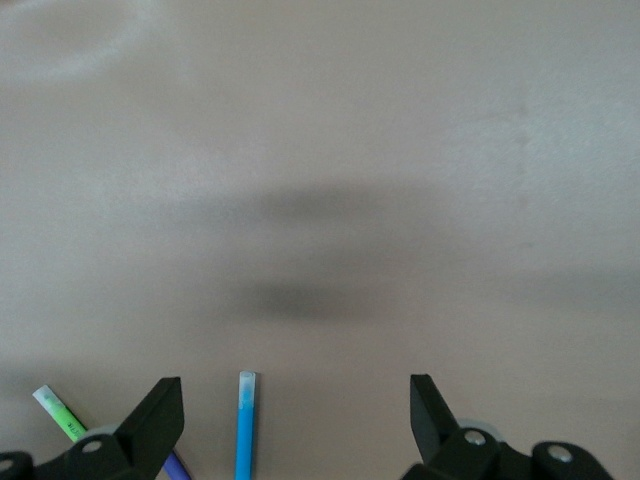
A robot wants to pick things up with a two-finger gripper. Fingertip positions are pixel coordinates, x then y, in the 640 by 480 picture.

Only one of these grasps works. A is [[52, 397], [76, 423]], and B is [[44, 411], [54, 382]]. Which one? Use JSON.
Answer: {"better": "B", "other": "too_narrow"}

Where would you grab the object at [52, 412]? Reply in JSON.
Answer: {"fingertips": [[52, 422], [65, 385]]}

